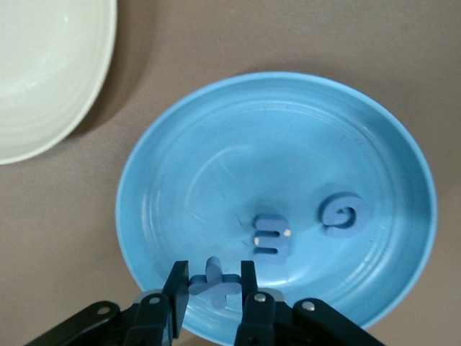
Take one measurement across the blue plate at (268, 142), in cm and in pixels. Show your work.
Actual size: about 18.6 cm
Edge pixels: (126, 165), (436, 217)
Apparent size = sqrt((436 - 126)^2 + (217 - 165)^2) = 314 px
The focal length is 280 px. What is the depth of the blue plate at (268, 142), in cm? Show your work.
Distance from the camera = focal length * actual size / apparent size = 280 * 18.6 / 314 = 16.6 cm
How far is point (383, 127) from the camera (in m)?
0.15
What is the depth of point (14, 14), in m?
0.16
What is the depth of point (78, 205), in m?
0.21
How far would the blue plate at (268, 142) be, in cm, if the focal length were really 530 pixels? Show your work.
Distance from the camera = focal length * actual size / apparent size = 530 * 18.6 / 314 = 31.4 cm
